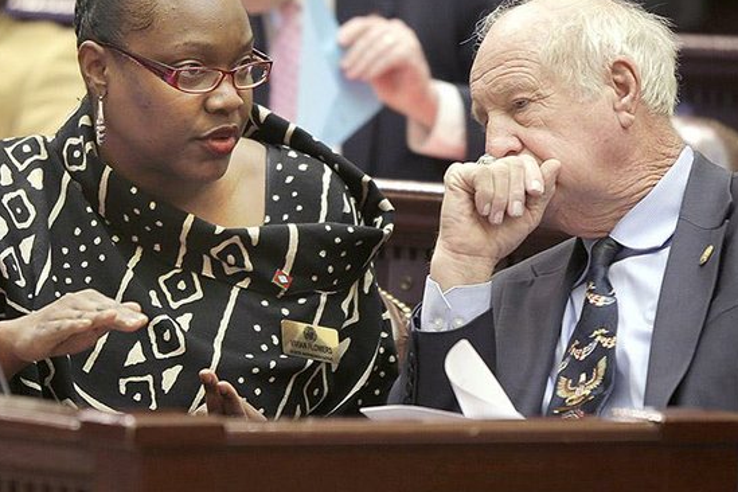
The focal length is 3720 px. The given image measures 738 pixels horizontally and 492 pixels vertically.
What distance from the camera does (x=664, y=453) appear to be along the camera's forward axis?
369 centimetres

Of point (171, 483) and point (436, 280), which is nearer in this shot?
point (171, 483)

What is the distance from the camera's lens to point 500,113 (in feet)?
16.7

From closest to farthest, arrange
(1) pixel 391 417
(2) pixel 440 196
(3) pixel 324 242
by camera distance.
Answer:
(1) pixel 391 417 < (3) pixel 324 242 < (2) pixel 440 196

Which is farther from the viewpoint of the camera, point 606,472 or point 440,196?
point 440,196

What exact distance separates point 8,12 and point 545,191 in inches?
212

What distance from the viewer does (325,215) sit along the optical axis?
5031 mm

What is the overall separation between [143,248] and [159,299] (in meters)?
0.09

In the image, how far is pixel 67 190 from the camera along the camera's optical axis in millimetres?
4872

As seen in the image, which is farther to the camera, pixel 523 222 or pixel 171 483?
pixel 523 222

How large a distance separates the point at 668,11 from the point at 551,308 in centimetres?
681

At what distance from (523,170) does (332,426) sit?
1495mm

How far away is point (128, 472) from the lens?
340cm

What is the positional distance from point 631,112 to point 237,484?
1.71 metres

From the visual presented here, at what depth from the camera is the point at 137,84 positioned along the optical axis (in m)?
4.78

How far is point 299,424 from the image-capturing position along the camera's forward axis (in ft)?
11.5

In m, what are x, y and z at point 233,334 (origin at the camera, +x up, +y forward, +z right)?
(-0.11, 4.78, -0.17)

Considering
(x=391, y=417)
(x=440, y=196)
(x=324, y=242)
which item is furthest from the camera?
(x=440, y=196)

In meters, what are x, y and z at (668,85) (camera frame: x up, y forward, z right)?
(0.22, 5.14, 0.41)

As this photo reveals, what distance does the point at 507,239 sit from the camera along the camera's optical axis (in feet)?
16.3

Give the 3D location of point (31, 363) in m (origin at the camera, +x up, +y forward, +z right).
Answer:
(-0.15, 4.59, -0.42)

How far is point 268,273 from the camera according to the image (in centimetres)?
483

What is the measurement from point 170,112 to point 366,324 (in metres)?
0.48
